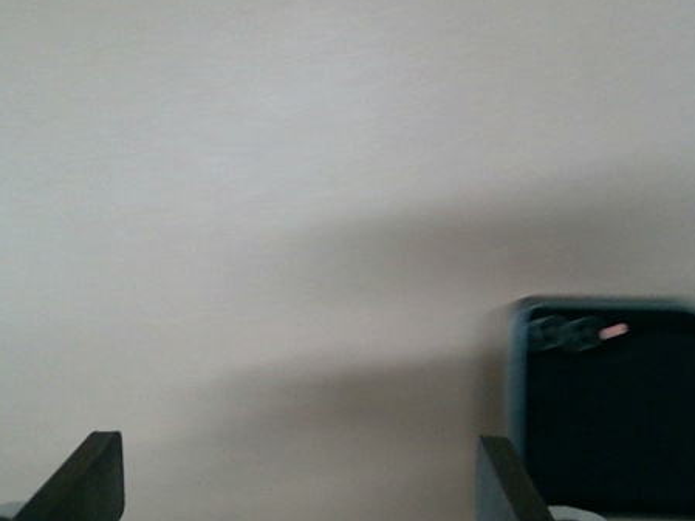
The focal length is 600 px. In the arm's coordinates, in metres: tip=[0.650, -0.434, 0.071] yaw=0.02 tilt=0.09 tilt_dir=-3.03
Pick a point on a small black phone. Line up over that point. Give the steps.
Small black phone: at (607, 381)
Spot straight below the gripper: (332, 353)
Gap right in the image ~ 0.100 m
Gap up in the image ~ -0.001 m
Image right, in the arm's axes = (cos(yaw), sin(yaw)) = (cos(0.02), sin(0.02)) = (1.000, 0.020)
Image up, in the arm's axes = (-sin(yaw), cos(yaw)) = (-0.020, 1.000)
Move = gap right * image right + gap up * image up = 0.100 * (1.000, 0.020) + (-0.001) * (-0.020, 1.000) = (0.100, 0.001) m
Target = tip + move = (0.650, -0.434) + (0.100, 0.001) = (0.750, -0.433) m
Length of the move = sqrt(0.100**2 + 0.001**2) = 0.100 m
Lined up before the move (within 0.02 m)? 0.100 >= 0.02, so no
